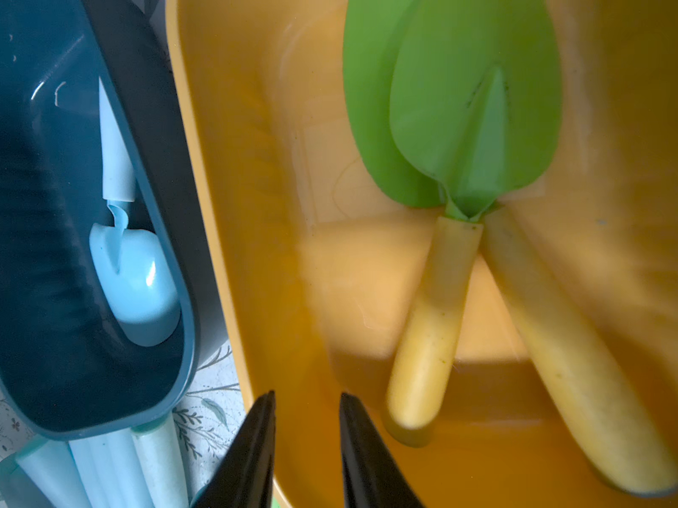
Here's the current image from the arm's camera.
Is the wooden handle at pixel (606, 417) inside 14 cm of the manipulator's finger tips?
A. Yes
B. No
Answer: A
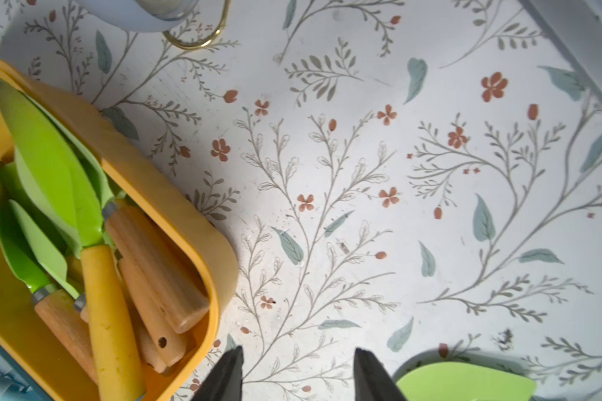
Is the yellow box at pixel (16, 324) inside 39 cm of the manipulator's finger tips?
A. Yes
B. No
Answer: A
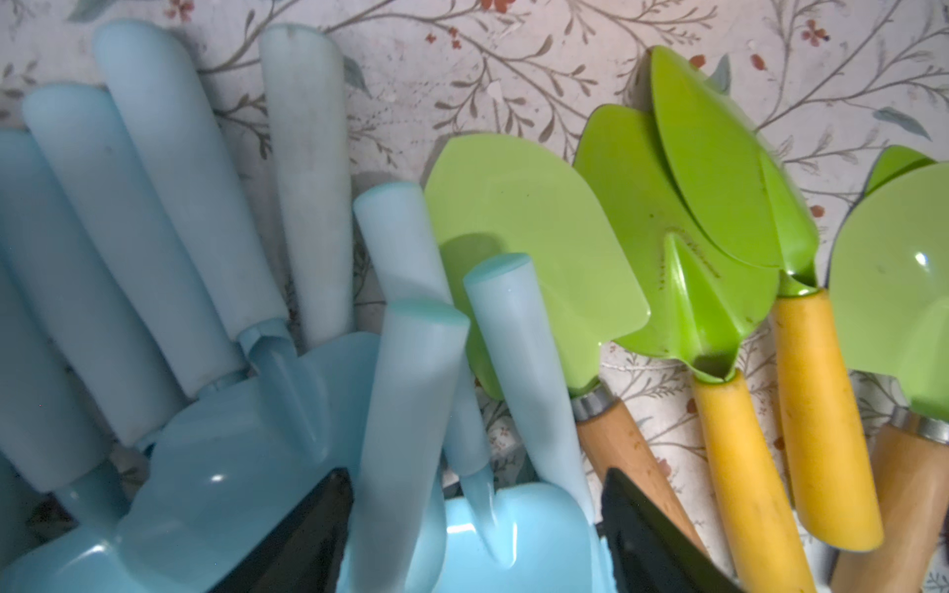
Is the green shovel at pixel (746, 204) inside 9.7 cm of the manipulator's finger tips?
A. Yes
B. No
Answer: B
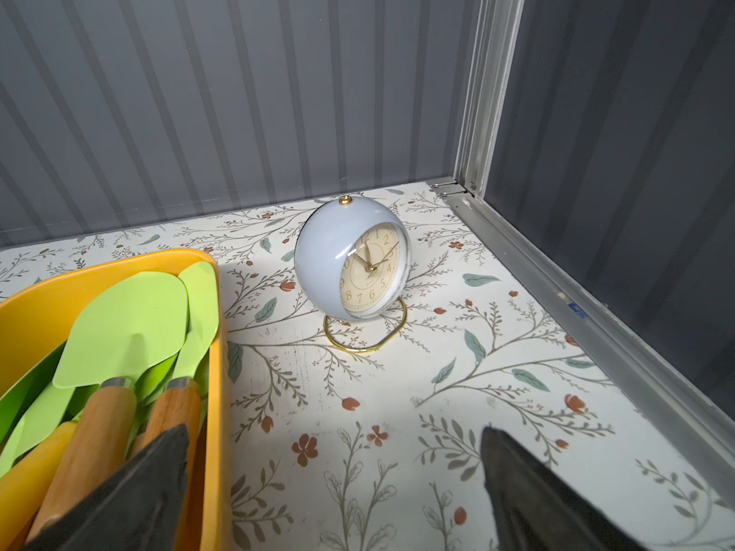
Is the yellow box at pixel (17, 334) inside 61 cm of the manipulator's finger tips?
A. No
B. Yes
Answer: B
